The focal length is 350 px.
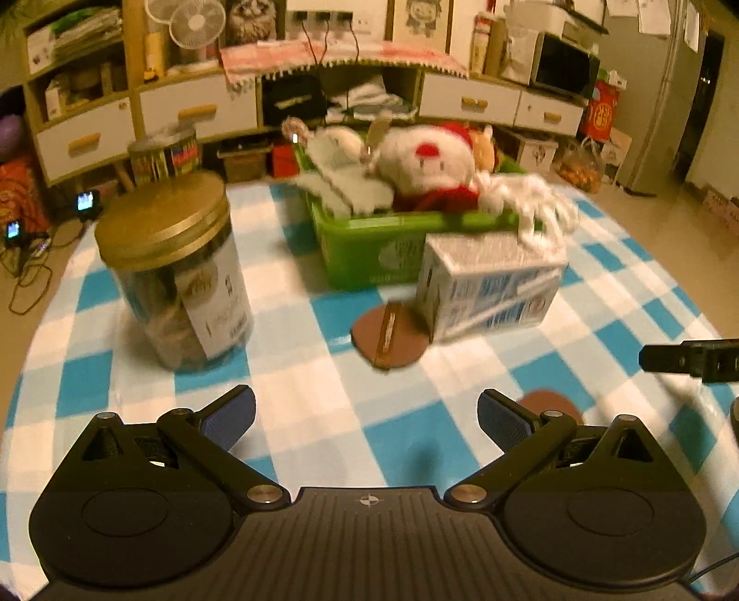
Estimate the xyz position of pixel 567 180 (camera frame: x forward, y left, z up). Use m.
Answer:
(1.378, -0.957, 0.631)

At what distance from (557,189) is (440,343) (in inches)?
16.86

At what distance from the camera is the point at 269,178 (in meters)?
1.074

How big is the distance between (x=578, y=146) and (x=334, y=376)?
1.733 meters

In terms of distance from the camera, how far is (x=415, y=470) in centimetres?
17.7

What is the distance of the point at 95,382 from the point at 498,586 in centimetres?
26.9

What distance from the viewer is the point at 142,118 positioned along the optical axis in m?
0.735

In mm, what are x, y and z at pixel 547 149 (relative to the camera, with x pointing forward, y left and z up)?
(1328, -836, 759)

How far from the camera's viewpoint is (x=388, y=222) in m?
0.226

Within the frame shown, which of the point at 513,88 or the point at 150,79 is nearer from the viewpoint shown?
the point at 150,79

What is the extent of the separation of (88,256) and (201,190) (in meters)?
0.250

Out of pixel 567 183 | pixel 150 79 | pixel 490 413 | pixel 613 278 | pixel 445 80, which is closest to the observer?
pixel 490 413

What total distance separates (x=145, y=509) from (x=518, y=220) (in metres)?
0.285

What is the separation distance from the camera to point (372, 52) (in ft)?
2.927

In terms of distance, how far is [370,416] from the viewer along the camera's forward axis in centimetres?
19.9

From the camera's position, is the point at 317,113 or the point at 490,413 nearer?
the point at 490,413

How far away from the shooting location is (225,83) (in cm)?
77.7

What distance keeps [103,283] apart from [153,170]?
15.3 centimetres

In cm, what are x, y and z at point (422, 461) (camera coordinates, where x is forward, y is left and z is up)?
(18.1, -3.1, -8.4)

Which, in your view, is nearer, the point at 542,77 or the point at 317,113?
the point at 317,113

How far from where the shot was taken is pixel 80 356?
203 millimetres

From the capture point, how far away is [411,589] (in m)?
0.038

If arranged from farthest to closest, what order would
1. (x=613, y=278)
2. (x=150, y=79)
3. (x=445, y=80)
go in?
(x=445, y=80), (x=150, y=79), (x=613, y=278)
